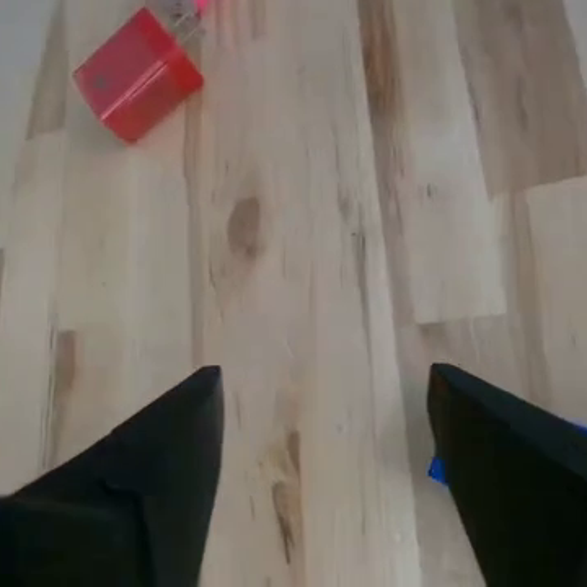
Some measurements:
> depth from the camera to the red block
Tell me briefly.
Roughly 26.7 centimeters from the viewpoint.
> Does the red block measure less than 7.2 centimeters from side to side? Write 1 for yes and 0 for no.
1
